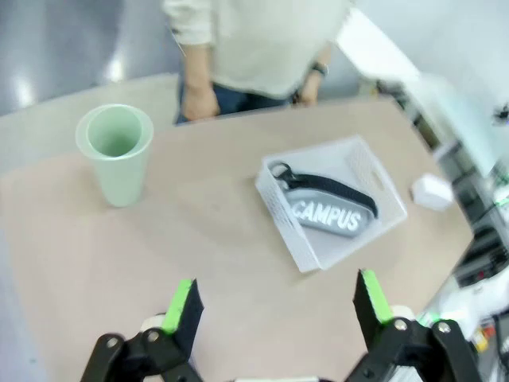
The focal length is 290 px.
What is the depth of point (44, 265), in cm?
34.9
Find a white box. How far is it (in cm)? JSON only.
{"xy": [433, 191], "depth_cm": 68.6}
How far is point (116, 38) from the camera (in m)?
1.769
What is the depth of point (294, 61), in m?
0.662
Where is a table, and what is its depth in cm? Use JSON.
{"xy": [199, 238], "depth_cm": 47.0}
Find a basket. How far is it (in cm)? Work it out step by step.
Location: (281, 220)
Edge pixels: (304, 148), (358, 249)
Size in the image = √((358 − 304)² + (249 − 148)²) = 115 px
Real size ≈ 21.6 cm
Depth = focal length × real size ÷ size in the image = 290 × 21.6 ÷ 115 = 54.5 cm
